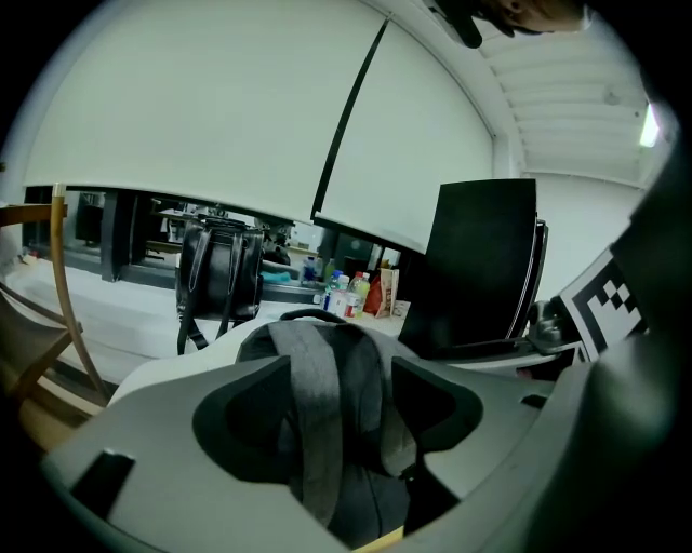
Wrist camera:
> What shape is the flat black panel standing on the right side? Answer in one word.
Rectangular
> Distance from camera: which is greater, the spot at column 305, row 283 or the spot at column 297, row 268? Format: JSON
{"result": "spot at column 297, row 268"}
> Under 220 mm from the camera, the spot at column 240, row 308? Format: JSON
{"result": false}
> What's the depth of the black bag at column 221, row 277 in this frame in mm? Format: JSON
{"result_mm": 402}
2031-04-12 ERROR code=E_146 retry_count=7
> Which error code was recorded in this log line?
E_146
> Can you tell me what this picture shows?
A wide-angle wrist-camera view of a room with large pale blinds, bags, a group of bottles, a black panel and part of a wooden chair.
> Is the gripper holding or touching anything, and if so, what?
There is a dark grey backpack with straps right in front of the gripper, but it isn't clear whether the gripper is touching it.
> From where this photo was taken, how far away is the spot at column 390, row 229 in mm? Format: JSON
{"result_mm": 766}
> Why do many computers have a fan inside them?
The fan moves air over the hot parts to keep them from overheating.
